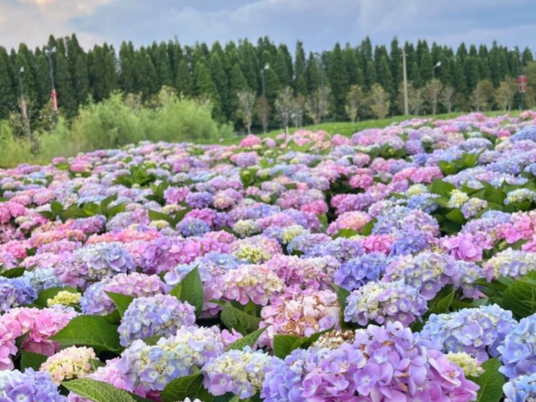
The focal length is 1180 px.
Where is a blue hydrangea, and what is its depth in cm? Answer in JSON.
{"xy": [470, 330], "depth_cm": 151.6}
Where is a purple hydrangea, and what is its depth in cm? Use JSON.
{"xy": [361, 392], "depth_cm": 116.9}
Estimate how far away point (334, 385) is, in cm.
117.2
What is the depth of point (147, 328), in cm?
173.9
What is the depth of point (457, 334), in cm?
151.0
